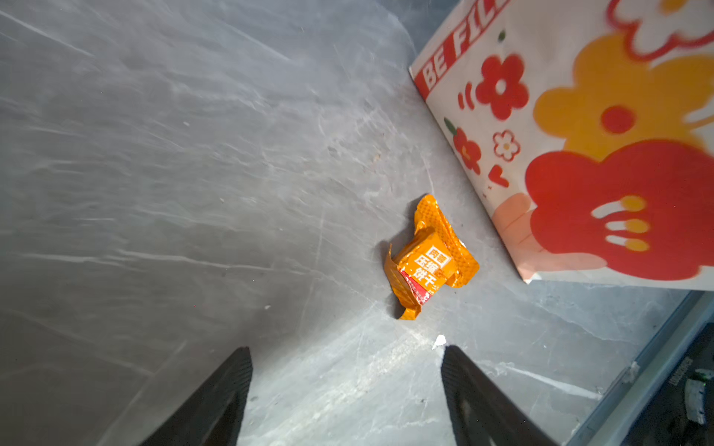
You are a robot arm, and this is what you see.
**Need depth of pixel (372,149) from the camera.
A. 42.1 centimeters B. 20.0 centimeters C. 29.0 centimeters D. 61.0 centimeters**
B. 20.0 centimeters

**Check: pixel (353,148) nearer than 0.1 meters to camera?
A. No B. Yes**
A. No

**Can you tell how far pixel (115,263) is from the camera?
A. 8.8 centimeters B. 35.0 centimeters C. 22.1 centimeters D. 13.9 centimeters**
D. 13.9 centimeters

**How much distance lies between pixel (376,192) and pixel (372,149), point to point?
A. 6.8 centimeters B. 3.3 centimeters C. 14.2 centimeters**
B. 3.3 centimeters

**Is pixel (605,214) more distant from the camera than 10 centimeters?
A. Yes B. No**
A. Yes

